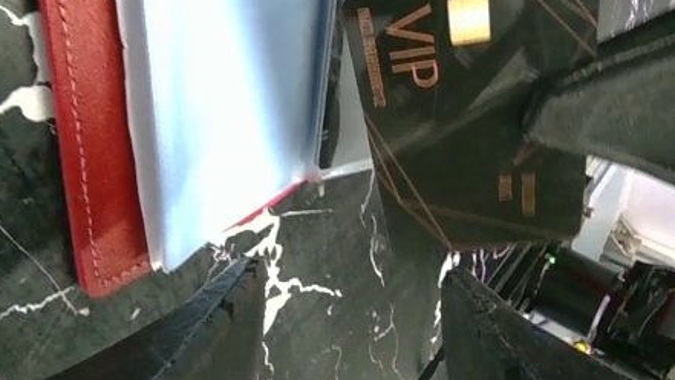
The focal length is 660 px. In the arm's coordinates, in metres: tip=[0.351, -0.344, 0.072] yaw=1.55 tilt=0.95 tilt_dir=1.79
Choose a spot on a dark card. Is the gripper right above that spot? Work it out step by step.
Dark card: at (459, 37)
Where the gripper would land: (216, 202)
Offset right in the picture ≈ 0.037 m
Offset up in the picture ≈ 0.044 m
Picture right, in the arm's axes = (cos(yaw), sin(yaw)) = (cos(1.55), sin(1.55)) = (0.021, 1.000)
Picture up, in the arm's axes = (-sin(yaw), cos(yaw)) = (-1.000, 0.021)
Move = offset right · picture right + offset up · picture up = 0.037 · (0.021, 1.000) + 0.044 · (-1.000, 0.021) = (-0.043, 0.038) m
New position = tip + move = (0.351, -0.344) + (-0.043, 0.038) = (0.308, -0.306) m
Distance to move = √((-0.043)² + 0.038²) = 0.057 m
Lined up (within 0.02 m)? 0.057 ≥ 0.02, so no
